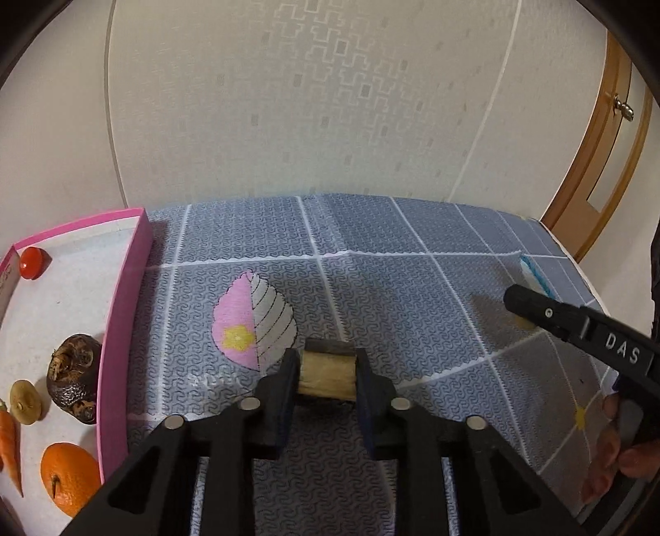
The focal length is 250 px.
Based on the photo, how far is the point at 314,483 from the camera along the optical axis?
0.09 m

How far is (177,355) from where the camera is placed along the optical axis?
0.383 feet

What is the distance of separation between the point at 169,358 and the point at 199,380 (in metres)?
0.02

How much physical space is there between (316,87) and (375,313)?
0.19 meters

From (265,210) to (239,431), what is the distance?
0.601ft

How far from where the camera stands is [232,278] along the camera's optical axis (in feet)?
0.52

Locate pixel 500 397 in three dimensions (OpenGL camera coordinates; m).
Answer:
(0.120, -0.075, -0.130)

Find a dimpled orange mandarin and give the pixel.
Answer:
(69, 478)

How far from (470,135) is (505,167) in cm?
10.8

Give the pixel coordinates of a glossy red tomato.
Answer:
(31, 262)

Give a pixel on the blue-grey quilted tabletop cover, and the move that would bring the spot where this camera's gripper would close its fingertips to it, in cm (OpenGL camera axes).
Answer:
(371,268), offset (3.4, 4.9, -5.3)

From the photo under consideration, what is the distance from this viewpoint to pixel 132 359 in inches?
4.24

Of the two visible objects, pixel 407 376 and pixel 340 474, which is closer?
pixel 340 474

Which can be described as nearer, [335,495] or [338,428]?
[335,495]

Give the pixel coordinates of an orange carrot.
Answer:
[10, 445]

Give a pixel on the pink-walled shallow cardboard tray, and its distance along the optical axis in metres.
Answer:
(123, 313), 0.106 metres

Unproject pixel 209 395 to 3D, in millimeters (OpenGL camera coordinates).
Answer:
(-57, -53, -108)

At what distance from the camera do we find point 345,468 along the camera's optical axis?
0.10 metres

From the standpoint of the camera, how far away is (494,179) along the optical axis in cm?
29.2

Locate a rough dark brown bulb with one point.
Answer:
(74, 377)

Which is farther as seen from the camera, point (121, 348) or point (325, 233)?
point (325, 233)

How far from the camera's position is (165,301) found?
0.447ft

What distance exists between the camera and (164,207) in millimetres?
201
